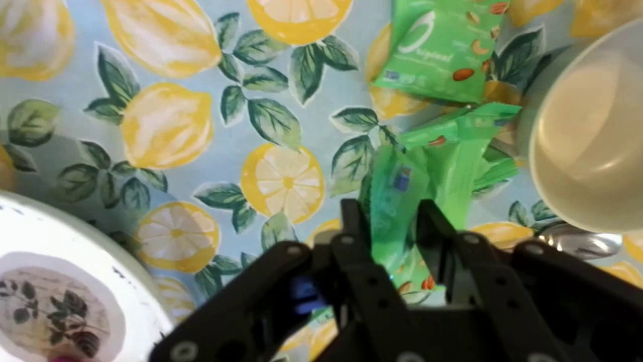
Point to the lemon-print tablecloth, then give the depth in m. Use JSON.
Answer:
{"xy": [225, 161], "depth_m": 0.322}

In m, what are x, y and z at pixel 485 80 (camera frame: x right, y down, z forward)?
(0.126, -0.079, 0.287)

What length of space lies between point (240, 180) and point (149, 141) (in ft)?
0.273

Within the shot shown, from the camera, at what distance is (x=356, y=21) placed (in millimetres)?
277

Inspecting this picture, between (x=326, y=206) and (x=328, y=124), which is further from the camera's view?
(x=326, y=206)

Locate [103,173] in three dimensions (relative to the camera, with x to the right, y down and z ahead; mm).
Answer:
(-195, -7, 328)

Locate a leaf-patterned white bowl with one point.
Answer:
[140, 306]

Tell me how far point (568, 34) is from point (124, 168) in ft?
1.235

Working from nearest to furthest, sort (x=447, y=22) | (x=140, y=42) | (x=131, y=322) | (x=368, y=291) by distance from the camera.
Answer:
(x=368, y=291) < (x=447, y=22) < (x=140, y=42) < (x=131, y=322)

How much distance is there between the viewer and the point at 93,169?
32.7 centimetres

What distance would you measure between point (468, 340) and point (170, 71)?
289 mm

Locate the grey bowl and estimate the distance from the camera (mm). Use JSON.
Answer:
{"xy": [587, 151], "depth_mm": 307}

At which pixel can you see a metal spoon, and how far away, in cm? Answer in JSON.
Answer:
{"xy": [582, 241], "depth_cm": 32.2}

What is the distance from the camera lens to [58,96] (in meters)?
0.304

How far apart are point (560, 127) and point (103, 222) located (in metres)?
0.410

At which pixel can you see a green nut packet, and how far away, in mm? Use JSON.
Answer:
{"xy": [396, 186], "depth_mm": 176}

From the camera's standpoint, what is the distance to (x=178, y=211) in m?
0.342

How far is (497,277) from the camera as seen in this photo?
3.88 inches

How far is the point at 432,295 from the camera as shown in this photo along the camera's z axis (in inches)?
14.33

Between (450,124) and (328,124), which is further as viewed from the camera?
(328,124)

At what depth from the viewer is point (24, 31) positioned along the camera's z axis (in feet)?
0.942

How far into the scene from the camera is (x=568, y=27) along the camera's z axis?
0.274 meters
